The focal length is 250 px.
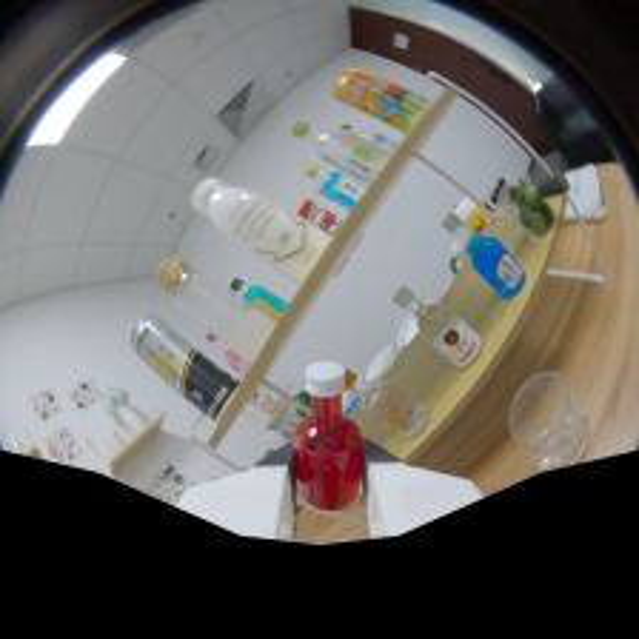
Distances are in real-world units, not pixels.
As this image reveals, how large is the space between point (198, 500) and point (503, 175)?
9.324 ft

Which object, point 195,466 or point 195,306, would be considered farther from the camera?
point 195,466

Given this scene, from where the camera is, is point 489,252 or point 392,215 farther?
point 392,215

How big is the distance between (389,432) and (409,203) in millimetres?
1997

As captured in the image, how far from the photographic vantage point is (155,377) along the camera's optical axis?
1.135 m

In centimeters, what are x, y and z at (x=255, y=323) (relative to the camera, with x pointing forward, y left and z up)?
(22.3, 5.9, -0.2)

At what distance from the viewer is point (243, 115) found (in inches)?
60.73

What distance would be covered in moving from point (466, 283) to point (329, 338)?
1.796m

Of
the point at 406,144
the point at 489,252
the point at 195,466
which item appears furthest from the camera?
the point at 195,466

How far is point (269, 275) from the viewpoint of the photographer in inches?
80.55

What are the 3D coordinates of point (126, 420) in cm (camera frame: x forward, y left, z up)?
(71.7, 78.3, -40.5)

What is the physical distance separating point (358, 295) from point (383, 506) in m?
1.974

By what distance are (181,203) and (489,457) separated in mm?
2433

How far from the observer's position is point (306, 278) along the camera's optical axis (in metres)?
0.183

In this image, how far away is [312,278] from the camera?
0.183 m

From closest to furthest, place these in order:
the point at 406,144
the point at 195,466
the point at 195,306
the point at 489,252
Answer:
the point at 406,144, the point at 489,252, the point at 195,306, the point at 195,466

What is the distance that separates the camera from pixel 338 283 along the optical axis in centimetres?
199.6

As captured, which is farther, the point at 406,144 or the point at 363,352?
the point at 363,352

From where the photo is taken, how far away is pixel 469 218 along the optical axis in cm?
54.2

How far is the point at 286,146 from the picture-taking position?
1808 mm

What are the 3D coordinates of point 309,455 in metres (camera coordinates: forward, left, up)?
(0.095, 0.004, -0.057)

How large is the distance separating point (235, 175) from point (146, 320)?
87.20 inches

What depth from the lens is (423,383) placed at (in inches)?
10.54
